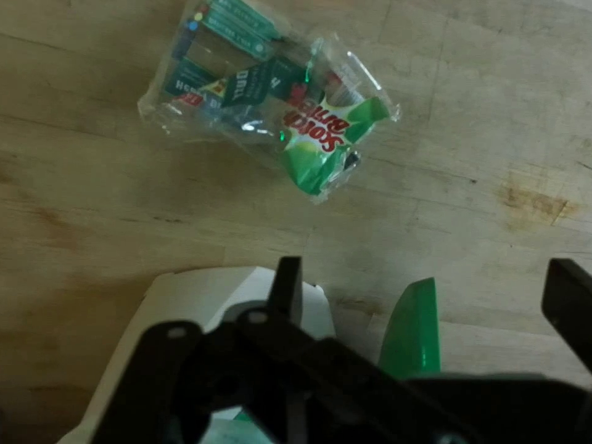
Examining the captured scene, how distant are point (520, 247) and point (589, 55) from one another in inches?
5.68

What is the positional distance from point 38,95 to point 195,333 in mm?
214

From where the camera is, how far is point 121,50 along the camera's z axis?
0.809ft

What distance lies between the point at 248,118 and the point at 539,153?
0.189 metres

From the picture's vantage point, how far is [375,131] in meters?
0.273

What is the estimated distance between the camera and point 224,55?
0.237 metres

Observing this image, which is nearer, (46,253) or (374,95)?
(374,95)

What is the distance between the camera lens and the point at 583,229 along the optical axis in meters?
0.322

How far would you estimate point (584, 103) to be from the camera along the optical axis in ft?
0.862

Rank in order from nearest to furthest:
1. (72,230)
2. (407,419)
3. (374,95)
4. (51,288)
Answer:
(407,419), (374,95), (72,230), (51,288)

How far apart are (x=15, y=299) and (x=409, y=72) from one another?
32.0 cm

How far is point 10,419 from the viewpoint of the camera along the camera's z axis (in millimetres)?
442

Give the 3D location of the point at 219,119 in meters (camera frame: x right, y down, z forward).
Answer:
(-0.039, -0.053, 0.236)

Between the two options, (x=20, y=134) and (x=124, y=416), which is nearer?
(x=124, y=416)

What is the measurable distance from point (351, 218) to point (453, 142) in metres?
0.085

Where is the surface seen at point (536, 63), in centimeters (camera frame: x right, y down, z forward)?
(13.8, -9.1, 24.8)

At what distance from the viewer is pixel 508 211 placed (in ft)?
1.021

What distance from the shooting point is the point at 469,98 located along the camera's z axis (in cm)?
26.1

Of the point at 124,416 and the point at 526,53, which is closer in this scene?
the point at 124,416

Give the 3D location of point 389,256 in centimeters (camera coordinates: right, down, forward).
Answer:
(7.0, 2.6, 33.5)

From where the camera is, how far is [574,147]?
0.281m

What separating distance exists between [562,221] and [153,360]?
0.314 m

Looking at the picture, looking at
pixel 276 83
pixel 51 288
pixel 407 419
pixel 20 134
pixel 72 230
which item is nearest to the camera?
pixel 407 419
